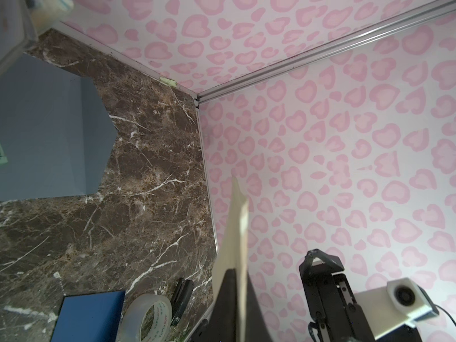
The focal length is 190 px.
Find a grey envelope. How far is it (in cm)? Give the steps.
Location: (50, 133)
Endpoints: (55, 66), (56, 196)
Size in pixels = √((56 - 55)² + (196 - 66)²) = 130 px
Actual size ≈ 21.8 cm
Distance = focal length × actual size / size in pixels = 190 × 21.8 / 130 = 31.9 cm
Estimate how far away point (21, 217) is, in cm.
27.9
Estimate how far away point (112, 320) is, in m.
0.366
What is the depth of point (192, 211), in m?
0.634
